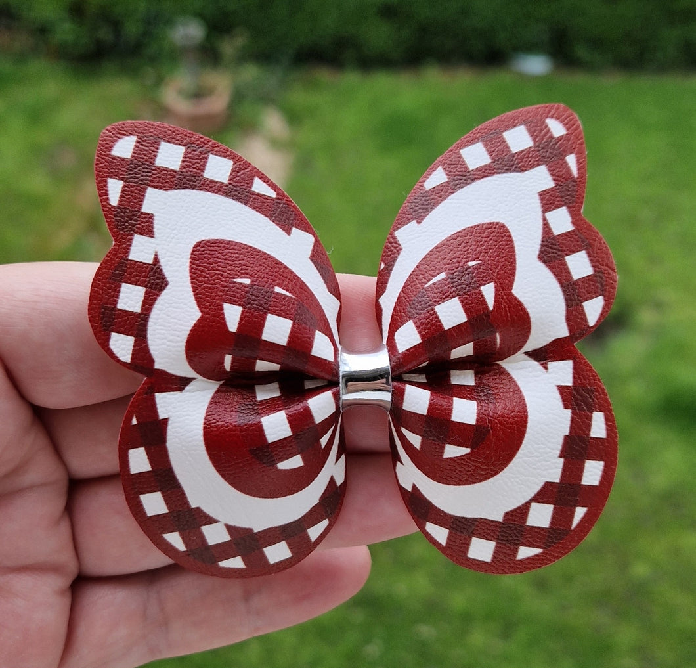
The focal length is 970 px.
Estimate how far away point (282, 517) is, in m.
0.159
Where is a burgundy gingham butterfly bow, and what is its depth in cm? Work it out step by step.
Position in the image: (294, 376)
Endpoints: (94, 330), (591, 368)
Size in the image = sqrt((591 - 94)**2 + (368 - 330)**2) = 498 px
Physical size ~ 8.0 cm
Depth = focal length * physical size / size in the image = 970 * 8.0 / 498 = 15.6 cm
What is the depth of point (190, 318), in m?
0.153
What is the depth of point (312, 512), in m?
0.161
